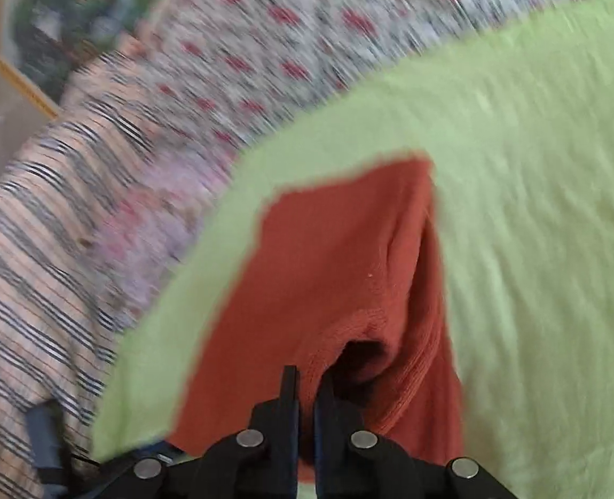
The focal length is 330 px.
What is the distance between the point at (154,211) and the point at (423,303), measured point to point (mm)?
~655 millimetres
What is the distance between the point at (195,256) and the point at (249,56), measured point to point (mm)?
~394 millimetres
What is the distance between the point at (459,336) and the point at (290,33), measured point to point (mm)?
~498 millimetres
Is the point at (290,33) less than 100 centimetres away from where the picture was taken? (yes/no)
yes
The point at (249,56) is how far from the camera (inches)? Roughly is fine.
It's 20 inches away.
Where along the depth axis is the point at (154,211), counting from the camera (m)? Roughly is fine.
The depth is 0.67 metres.
